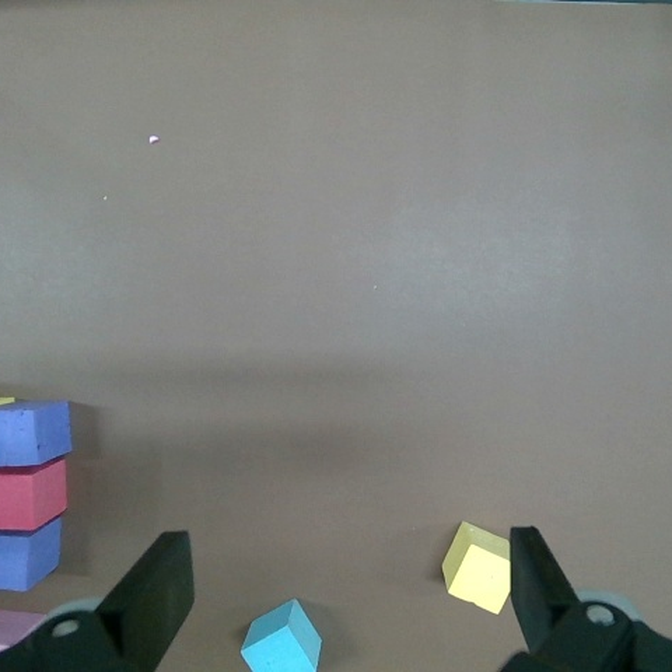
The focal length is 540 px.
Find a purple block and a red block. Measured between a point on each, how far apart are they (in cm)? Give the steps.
Purple block: pixel (23, 433), depth: about 55.4 cm
Red block: pixel (18, 497), depth: about 56.0 cm
Difference in the image plane: about 6.9 cm
Depth difference = 56.0 - 55.4 = 0.6 cm
Distance = sqrt(difference in the image plane^2 + depth difference^2) = sqrt(6.9^2 + 0.6^2) = 6.9 cm
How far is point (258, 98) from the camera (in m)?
0.592
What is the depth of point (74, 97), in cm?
59.2
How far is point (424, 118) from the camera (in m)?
0.593
